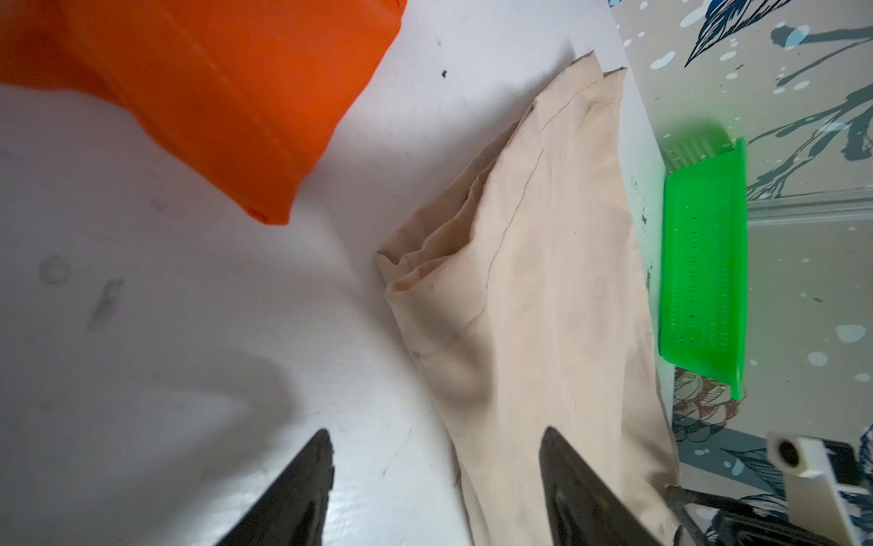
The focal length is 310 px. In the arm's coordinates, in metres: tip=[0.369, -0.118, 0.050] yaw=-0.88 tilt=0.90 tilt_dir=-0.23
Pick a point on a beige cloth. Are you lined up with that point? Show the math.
Beige cloth: at (544, 326)
Going straight down, the gripper lands at: (362, 406)
Offset right in the image ≈ 0.101 m
Offset up in the image ≈ 0.020 m
Image right, in the arm's axes = (cos(yaw), sin(yaw)) = (cos(-0.88), sin(-0.88)) = (0.637, -0.771)
Image up, in the arm's axes = (-sin(yaw), cos(yaw)) = (0.771, 0.637)
Move = offset right × image right + offset up × image up = 0.101 × (0.637, -0.771) + 0.020 × (0.771, 0.637) = (0.080, -0.065) m
Target = tip + move = (0.369, -0.118) + (0.080, -0.065) = (0.449, -0.183) m
Distance to move = √(0.080² + (-0.065)²) = 0.103 m
Lined up (within 0.02 m)? 0.103 ≥ 0.02, so no
